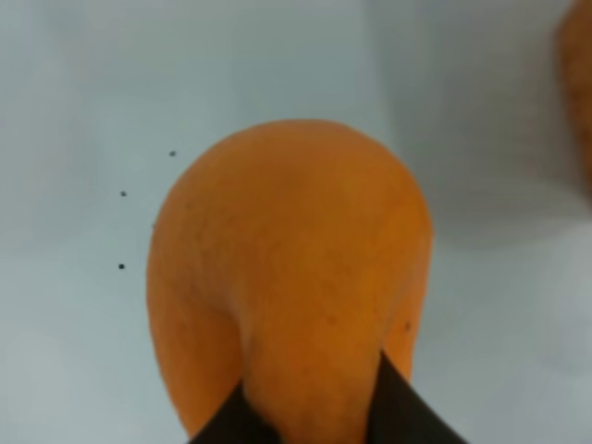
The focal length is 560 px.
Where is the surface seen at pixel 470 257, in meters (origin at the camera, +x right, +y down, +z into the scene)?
(0.087, 0.017, 0.290)

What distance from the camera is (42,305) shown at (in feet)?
0.901

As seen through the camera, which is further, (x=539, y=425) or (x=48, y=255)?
(x=539, y=425)

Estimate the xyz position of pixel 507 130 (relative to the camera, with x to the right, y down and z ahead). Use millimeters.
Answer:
(103, -47, 283)

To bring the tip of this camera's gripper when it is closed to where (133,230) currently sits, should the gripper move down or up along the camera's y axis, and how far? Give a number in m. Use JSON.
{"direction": "up", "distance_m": 0.027}

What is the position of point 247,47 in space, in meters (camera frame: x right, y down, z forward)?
(-0.026, -0.084, 0.268)

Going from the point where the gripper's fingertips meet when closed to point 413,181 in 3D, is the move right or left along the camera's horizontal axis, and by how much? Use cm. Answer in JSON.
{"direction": "right", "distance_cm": 5.2}

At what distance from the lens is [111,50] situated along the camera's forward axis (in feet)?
0.864

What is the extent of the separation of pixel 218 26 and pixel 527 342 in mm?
224

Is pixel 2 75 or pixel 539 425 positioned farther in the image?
pixel 539 425

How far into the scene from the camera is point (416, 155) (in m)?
0.281

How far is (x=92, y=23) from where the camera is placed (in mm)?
261

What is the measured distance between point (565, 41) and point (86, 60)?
227 millimetres

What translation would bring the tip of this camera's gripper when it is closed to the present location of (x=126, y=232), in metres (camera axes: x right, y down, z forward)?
(-0.089, -0.026, 0.150)

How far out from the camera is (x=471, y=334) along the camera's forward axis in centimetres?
29.5

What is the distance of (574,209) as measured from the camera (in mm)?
291

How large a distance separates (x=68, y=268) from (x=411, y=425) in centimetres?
23.1

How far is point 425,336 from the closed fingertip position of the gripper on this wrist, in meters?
0.182

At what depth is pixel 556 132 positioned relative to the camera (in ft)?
0.935

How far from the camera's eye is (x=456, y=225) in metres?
0.287

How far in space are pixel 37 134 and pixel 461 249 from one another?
21.4 cm

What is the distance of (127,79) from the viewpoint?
0.266 metres

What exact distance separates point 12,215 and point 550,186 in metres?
0.265
